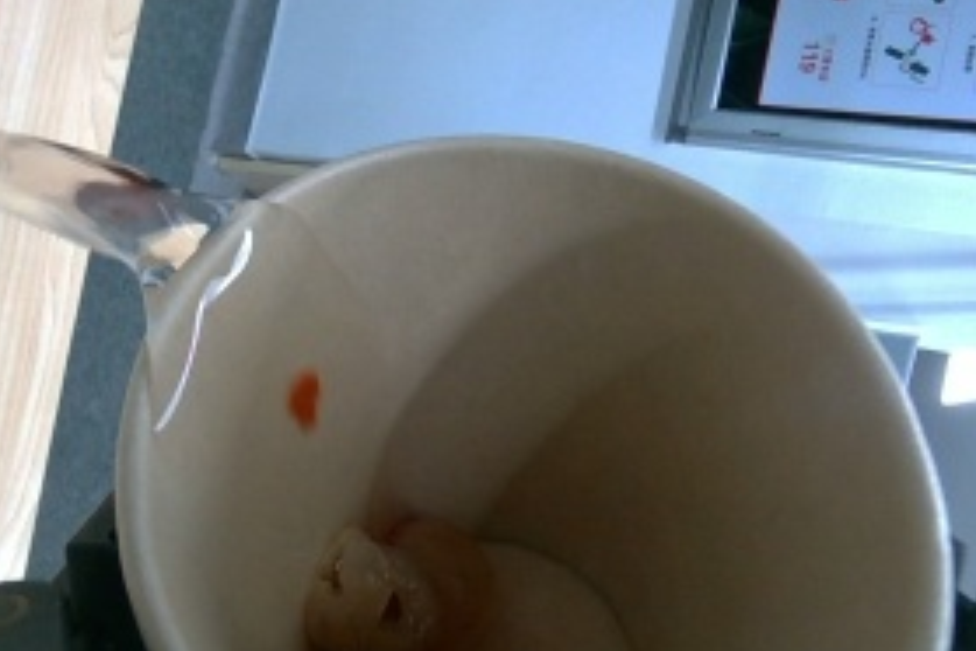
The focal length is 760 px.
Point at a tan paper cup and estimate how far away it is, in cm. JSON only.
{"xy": [610, 393], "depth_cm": 11.7}
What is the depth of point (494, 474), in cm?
14.3
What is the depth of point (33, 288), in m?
0.42
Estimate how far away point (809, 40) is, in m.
1.28
